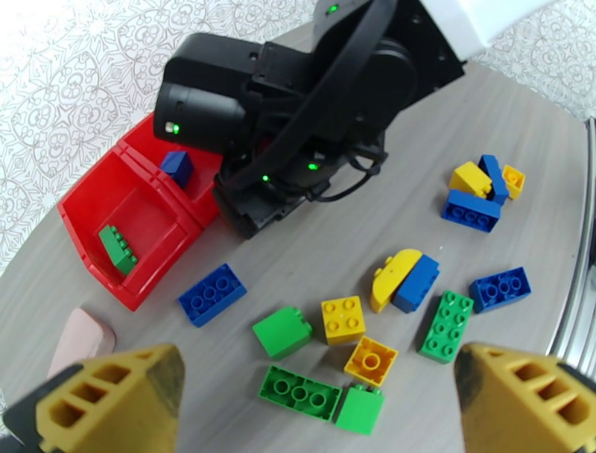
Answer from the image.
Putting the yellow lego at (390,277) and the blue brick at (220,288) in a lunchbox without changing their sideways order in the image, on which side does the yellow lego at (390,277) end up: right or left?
right
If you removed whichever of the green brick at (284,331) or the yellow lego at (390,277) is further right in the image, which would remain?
the green brick
